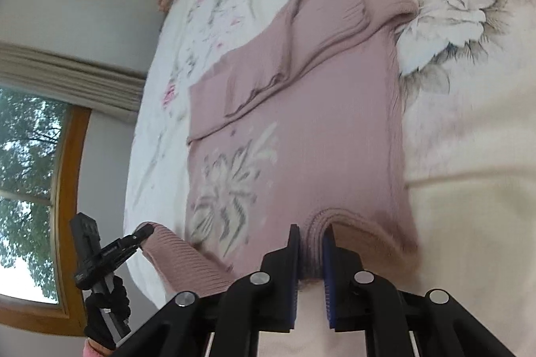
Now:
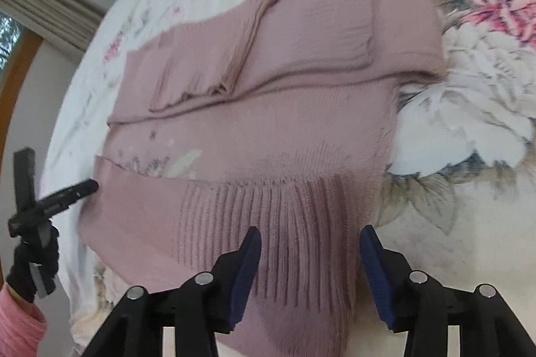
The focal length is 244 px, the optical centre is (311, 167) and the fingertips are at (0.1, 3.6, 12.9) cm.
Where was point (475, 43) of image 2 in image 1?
out of view
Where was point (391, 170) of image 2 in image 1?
[402, 75]
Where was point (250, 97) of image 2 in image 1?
[301, 76]
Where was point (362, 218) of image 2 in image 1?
[394, 115]
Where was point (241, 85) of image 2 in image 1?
[293, 69]
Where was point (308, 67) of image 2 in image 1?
[333, 40]
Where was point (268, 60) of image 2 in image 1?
[306, 46]
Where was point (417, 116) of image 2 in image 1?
[407, 39]
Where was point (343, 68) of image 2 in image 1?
[355, 32]
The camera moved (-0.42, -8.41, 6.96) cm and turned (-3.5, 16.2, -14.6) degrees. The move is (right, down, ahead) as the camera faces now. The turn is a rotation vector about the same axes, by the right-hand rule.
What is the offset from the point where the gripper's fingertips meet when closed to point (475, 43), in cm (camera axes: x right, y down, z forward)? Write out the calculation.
Match in image 1: out of view, so can't triangulate
Depth: about 13.7 cm
Right of the camera: about 12.6 cm
Down from the camera: about -9.5 cm
Offset = (right, down, depth) - fingertips = (12.6, -9.5, 13.7) - (0.1, 3.6, 12.9) = (12.5, -13.1, 0.8) cm
If I closed now, would that point be between the fingertips? no
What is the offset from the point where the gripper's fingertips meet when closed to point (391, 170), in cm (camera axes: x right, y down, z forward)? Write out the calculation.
Match in image 1: (402, 75)
Lens distortion: too large to triangulate
Depth: about 14.5 cm
Right of the camera: about 5.0 cm
Down from the camera: about 0.2 cm
Offset = (right, down, depth) - fingertips = (5.0, 0.2, 14.5) - (0.1, 3.6, 12.9) = (4.9, -3.4, 1.6) cm
If I closed now, would that point be between the fingertips? no
